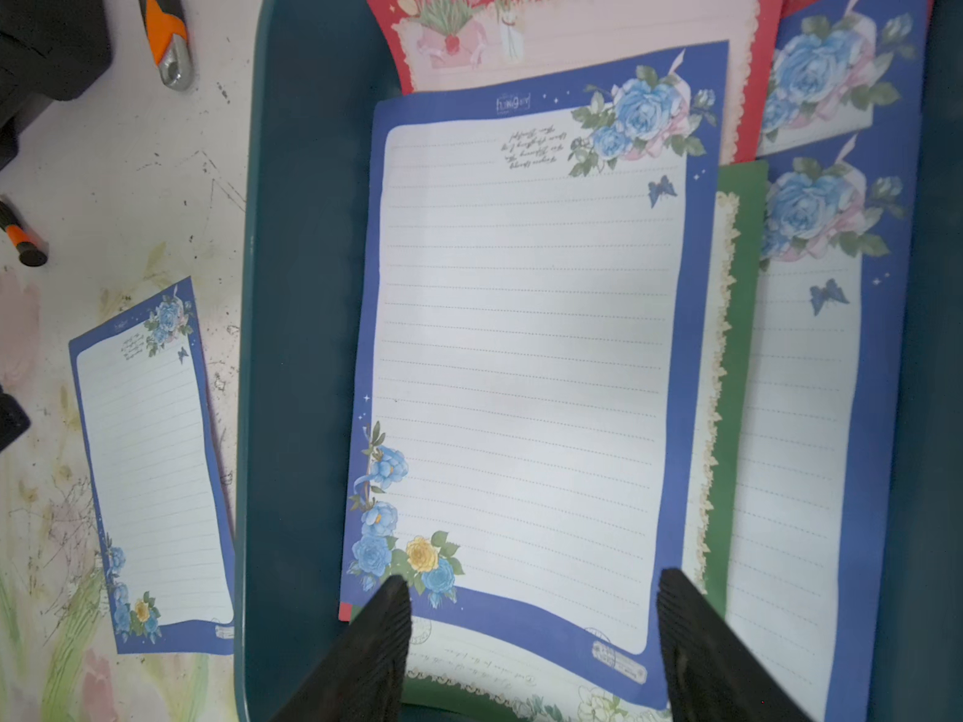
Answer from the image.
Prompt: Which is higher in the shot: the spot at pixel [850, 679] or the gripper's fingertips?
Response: the gripper's fingertips

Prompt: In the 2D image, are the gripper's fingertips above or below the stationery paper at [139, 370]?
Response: below

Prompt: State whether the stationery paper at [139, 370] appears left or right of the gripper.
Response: left

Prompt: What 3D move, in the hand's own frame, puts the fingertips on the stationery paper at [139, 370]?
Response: left by 30.6 cm, down by 6.2 cm and forward by 21.9 cm

